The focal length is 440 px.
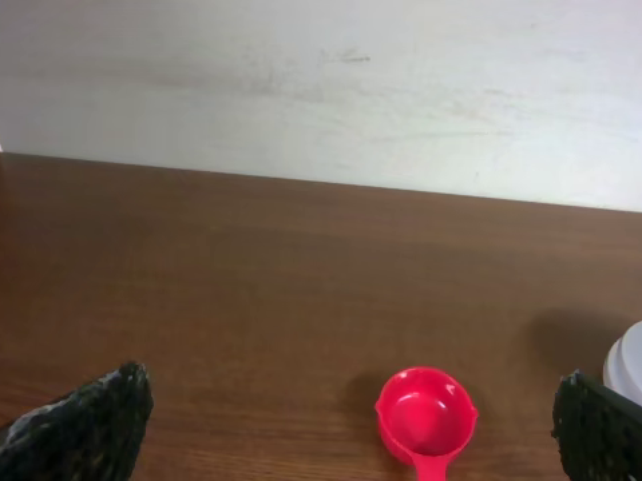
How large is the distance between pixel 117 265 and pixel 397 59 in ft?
1.322

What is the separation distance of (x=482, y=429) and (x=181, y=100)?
546 millimetres

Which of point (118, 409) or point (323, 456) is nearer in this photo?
point (118, 409)

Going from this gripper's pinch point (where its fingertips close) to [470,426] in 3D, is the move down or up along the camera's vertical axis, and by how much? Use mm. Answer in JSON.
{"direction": "down", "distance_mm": 81}

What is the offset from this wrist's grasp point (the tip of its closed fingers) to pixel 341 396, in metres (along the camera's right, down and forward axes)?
(0.007, 0.074, 0.205)

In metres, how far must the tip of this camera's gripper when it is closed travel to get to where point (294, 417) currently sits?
0.209

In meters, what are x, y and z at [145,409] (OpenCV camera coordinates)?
(-0.038, 0.037, 0.097)

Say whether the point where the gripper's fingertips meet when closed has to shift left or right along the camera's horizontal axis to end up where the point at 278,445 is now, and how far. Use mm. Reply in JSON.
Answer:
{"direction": "left", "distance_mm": 33}

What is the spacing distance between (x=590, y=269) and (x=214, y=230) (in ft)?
1.371

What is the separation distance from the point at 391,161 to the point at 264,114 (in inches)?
7.35

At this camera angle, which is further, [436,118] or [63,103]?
[63,103]

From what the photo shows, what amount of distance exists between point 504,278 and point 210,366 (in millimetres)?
292

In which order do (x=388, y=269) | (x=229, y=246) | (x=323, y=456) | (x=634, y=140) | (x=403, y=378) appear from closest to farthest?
(x=323, y=456) → (x=403, y=378) → (x=388, y=269) → (x=229, y=246) → (x=634, y=140)

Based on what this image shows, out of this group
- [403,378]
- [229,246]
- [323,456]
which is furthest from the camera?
[229,246]

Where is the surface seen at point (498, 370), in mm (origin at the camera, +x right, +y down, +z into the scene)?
(136, 100, 322)

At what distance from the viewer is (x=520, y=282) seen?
0.424 metres

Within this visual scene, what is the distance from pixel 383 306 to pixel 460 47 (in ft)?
1.157

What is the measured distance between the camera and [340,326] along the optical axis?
0.363 meters

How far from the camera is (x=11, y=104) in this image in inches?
25.53

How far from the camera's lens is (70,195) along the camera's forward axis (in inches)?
22.10

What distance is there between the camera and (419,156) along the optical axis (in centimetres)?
60.1

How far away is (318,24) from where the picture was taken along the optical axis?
539mm

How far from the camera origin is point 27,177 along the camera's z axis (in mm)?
605

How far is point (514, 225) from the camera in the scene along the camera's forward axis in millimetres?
537

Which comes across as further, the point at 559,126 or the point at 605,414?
the point at 559,126

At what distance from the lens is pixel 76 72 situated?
61.2 cm

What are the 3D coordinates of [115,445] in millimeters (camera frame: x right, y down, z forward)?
(-39, 39, 87)
